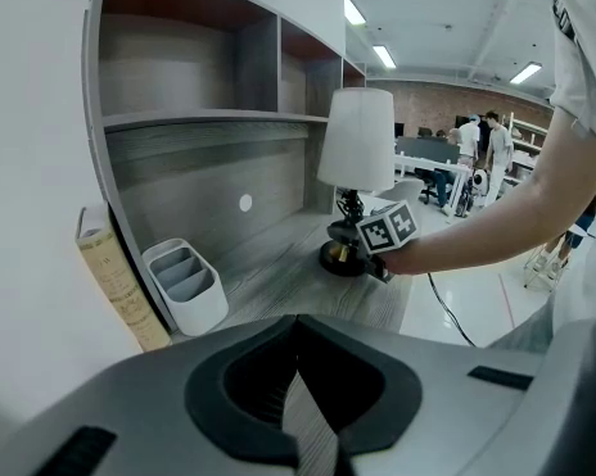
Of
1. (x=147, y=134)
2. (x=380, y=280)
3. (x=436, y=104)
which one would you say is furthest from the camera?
(x=436, y=104)

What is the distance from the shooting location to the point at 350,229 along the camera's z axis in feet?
1.391

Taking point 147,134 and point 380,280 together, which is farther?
point 380,280

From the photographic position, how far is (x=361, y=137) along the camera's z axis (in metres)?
0.294

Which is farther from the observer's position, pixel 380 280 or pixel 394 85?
pixel 394 85

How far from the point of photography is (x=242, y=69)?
1.110 ft

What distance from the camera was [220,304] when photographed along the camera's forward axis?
325 mm

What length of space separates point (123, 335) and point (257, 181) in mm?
478

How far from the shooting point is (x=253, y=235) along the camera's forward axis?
600 mm

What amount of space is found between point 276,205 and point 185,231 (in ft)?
1.079

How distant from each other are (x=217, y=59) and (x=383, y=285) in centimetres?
63.8

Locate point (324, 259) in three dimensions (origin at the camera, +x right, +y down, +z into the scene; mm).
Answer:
(66, 55, 482)

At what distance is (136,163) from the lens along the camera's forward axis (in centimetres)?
26.9

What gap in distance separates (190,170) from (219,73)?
23.1 cm

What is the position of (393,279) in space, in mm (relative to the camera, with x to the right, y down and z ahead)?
(233, 102, 446)

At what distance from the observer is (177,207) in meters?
0.368

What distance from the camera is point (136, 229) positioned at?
1.003 ft

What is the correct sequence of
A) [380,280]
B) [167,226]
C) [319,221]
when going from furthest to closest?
[319,221]
[380,280]
[167,226]

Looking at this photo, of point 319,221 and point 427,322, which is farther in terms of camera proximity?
point 427,322

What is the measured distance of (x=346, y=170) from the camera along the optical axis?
0.320 metres

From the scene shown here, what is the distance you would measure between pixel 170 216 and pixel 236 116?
245mm

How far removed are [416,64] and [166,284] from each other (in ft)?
19.894

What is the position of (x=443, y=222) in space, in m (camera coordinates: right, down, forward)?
(1.995, -0.186, 2.310)
